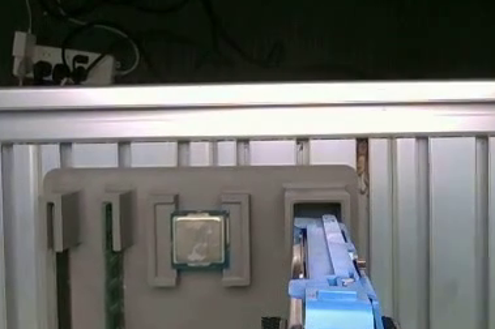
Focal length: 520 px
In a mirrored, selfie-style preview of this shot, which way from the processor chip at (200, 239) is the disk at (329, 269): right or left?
left

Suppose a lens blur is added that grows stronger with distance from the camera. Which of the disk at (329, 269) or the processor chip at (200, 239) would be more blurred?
the processor chip

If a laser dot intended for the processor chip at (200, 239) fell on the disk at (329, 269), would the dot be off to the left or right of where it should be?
right

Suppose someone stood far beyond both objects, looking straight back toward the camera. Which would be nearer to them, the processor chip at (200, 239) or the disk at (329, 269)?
the processor chip

